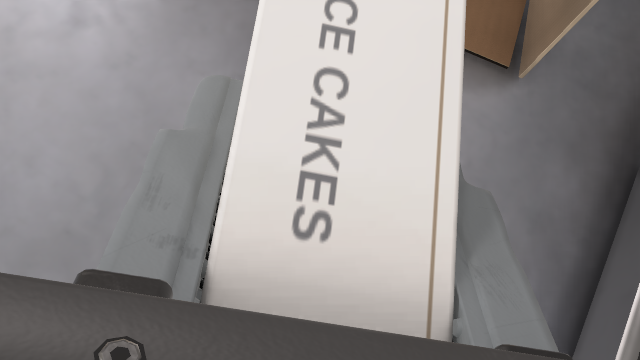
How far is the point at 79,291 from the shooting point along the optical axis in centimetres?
6.3

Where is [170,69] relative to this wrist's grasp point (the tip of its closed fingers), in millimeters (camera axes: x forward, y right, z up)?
(183, -83, 49)

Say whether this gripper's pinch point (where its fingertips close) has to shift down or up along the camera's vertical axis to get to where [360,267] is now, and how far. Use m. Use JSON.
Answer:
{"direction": "down", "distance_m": 0.026}

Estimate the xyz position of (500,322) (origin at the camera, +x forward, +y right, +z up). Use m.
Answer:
(0.092, 0.028, -0.022)

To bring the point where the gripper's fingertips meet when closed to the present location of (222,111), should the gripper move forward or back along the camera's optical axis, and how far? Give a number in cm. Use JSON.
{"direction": "back", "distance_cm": 2.3}

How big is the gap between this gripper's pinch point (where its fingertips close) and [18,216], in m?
0.20

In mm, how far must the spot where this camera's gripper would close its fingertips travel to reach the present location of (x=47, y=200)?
199

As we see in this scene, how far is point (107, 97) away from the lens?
323 mm

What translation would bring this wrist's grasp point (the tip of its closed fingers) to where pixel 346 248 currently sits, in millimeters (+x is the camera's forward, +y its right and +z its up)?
(-57, 4, -23)

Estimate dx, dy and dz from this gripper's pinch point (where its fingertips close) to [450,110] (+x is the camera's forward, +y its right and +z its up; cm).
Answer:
(-4.4, 2.3, 0.0)

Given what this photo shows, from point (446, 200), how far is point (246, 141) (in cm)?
3.5

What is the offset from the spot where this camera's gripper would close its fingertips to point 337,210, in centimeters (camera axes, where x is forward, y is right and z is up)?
(-5.5, 0.3, -1.7)

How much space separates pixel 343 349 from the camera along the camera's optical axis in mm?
65

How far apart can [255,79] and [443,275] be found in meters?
0.04

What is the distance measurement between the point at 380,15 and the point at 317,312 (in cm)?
5.6

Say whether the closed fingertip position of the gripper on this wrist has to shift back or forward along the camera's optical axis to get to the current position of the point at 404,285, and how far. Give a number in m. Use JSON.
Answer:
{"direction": "back", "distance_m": 0.057}

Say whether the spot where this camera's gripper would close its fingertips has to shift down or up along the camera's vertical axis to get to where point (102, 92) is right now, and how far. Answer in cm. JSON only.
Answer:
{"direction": "up", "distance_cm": 3.5}

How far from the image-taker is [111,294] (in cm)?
6.4

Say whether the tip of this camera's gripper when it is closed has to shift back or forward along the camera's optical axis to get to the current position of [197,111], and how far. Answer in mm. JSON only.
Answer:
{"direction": "back", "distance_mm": 26}

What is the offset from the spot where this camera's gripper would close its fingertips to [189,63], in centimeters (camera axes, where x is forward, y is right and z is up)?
(18.7, -7.3, 5.3)
